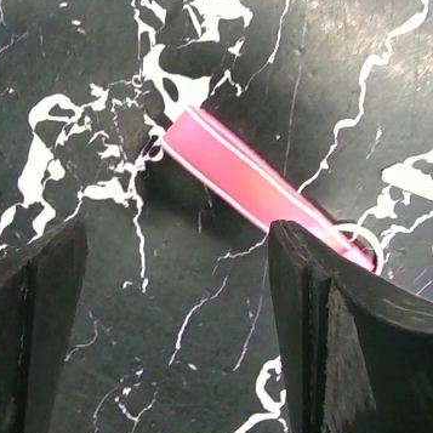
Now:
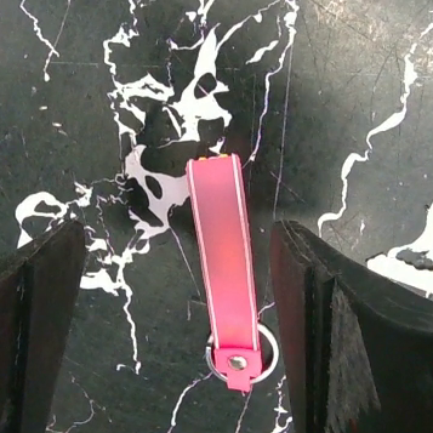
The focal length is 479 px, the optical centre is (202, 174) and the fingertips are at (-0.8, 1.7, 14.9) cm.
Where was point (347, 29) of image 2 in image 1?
out of view
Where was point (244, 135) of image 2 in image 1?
[264, 35]
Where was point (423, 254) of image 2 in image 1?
out of view
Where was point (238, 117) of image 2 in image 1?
[259, 15]
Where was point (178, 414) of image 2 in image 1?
[184, 336]
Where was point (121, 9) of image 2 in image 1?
out of view
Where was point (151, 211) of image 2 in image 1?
[166, 115]
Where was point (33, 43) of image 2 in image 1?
out of view
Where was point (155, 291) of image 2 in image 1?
[166, 201]
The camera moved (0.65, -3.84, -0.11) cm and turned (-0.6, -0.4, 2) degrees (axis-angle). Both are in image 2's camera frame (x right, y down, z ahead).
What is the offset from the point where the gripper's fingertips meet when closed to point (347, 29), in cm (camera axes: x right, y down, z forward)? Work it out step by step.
Match in image 1: out of view, so can't triangulate
Depth by eye ≈ 15.6 cm
Right of the camera = (x − centre x) × depth / focal length = (347 − 202) × 15.6 / 479 = 4.7 cm
Down from the camera = (y − centre y) × depth / focal length = (29 − 174) × 15.6 / 479 = -4.7 cm
From the fingertips = (right, down, depth) − fingertips = (4.7, -4.7, 15.6) − (-0.8, 1.7, 14.9) = (5.5, -6.4, 0.7) cm
Between the fingers? no
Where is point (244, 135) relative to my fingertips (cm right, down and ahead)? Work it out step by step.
Match in image 1: (264, 35)
Lens distortion: small
With the camera's turn undone = (264, 35) rotated by (0.6, 0.4, -2) degrees = (263, 27)
Shift in y = 27 − 135 = -108 px
Pixels from centre = 27 − 174 = -147 px
Depth = (focal length × move down − pixels from centre × move ahead) / shift = (479 × (-3.84) − (-147) × (-0.11)) / (-108) = (-1839.36 − 16.17) / (-108) = -1855.53 / (-108) = 17.2 cm
Right of the camera = (x − centre x) × depth / focal length = (244 − 202) × 17.2 / 479 = 1.5 cm
Down from the camera = (y − centre y) × depth / focal length = (135 − 174) × 17.2 / 479 = -1.4 cm
From the fingertips = (right, down, depth) − fingertips = (1.5, -1.4, 17.2) − (-0.8, 1.7, 14.9) = (2.3, -3.1, 2.3) cm
Between the fingers? no
